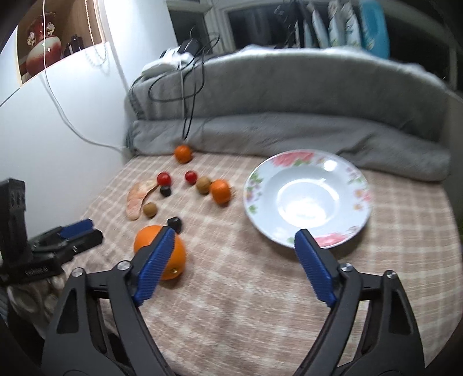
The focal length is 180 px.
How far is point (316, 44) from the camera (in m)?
0.290
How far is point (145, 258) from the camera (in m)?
0.076
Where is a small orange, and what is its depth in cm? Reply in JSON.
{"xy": [184, 154], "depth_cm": 38.1}
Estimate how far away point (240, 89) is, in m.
0.325
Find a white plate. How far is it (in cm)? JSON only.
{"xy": [315, 191], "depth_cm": 25.3}
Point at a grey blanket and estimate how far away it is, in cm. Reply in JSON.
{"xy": [259, 101], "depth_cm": 32.9}
